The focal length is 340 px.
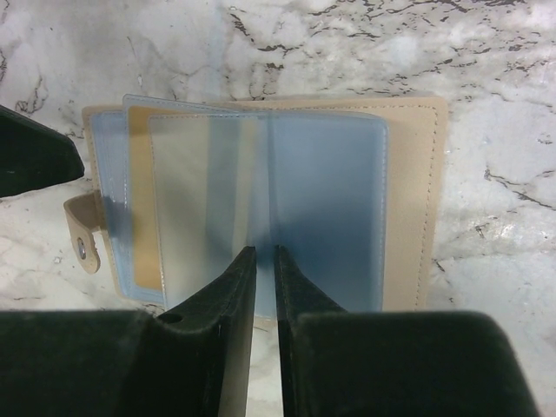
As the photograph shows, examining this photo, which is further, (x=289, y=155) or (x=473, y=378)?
(x=289, y=155)

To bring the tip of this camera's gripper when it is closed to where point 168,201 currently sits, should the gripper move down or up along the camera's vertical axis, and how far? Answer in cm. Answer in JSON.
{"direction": "up", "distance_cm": 2.3}

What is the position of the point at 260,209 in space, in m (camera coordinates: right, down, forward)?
(-0.008, 0.000, 0.142)

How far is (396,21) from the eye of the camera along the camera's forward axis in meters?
0.115

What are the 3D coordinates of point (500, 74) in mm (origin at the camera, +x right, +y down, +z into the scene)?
(72, -44, 110)

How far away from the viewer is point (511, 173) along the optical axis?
0.385ft

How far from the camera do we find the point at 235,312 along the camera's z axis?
0.080 meters

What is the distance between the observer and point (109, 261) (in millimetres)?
181

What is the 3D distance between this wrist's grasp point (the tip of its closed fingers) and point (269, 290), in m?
0.017

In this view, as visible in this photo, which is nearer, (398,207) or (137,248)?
(398,207)

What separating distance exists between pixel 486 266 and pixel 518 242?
0.014 m

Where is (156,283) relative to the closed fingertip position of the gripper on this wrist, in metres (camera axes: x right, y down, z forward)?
(-0.056, 0.017, 0.021)

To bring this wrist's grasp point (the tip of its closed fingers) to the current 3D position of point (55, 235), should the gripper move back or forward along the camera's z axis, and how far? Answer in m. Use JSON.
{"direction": "forward", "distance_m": 0.049}

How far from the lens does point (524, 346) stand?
5.23 inches

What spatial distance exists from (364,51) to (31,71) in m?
0.162

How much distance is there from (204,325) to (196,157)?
0.289 ft

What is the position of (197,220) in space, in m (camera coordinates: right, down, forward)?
(-0.037, 0.004, 0.151)

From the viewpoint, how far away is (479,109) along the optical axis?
0.377ft

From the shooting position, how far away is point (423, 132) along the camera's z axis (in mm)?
122

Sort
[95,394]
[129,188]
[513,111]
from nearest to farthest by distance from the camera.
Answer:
[95,394] < [513,111] < [129,188]

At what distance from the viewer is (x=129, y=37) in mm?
147

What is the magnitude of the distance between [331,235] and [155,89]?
10.0 cm

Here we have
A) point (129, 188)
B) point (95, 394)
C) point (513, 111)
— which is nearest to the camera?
point (95, 394)

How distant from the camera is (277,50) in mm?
130

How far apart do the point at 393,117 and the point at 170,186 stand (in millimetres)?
96

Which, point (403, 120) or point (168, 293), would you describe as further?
point (168, 293)

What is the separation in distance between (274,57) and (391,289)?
10.5 cm
